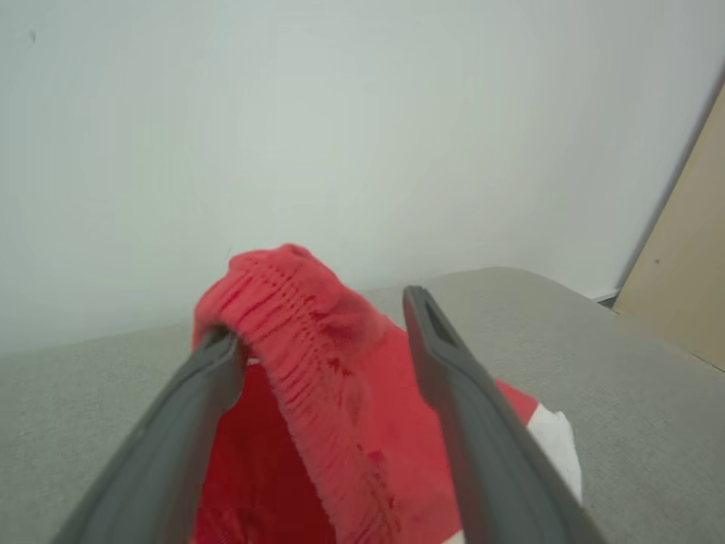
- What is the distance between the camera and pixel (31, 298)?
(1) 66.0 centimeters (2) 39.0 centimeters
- (2) 39.0 centimeters
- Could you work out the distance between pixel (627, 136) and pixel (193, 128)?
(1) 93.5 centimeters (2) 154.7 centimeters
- (1) 93.5 centimeters
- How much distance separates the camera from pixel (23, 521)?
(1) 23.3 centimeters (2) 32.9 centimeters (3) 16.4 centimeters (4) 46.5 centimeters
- (3) 16.4 centimeters
